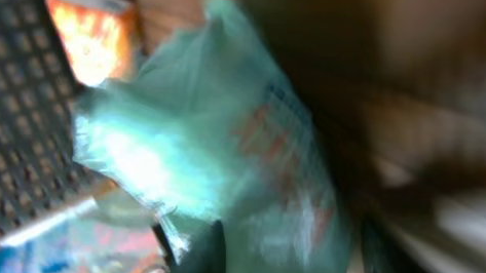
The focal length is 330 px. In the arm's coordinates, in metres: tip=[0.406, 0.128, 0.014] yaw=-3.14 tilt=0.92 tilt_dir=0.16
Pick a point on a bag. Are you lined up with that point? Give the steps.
Bag: at (196, 132)
Going straight down, the gripper lands at: (283, 242)
Error right in the picture ≈ -0.025 m
Error up in the picture ≈ 0.029 m
Picture right, in the arm's axes = (cos(yaw), sin(yaw)) = (cos(-3.14), sin(-3.14)) = (-1.000, -0.002)
Picture up, in the arm's axes = (-sin(yaw), cos(yaw)) = (0.002, -1.000)
Move = error right * picture right + error up * picture up = -0.025 * (-1.000, -0.002) + 0.029 * (0.002, -1.000) = (0.025, -0.029) m
New position = tip + move = (0.406, 0.128) + (0.025, -0.029) = (0.431, 0.099) m
Distance to move = sqrt(0.025^2 + (-0.029)^2) = 0.038 m
Lined up (within 0.02 m)? 0.038 >= 0.02, so no
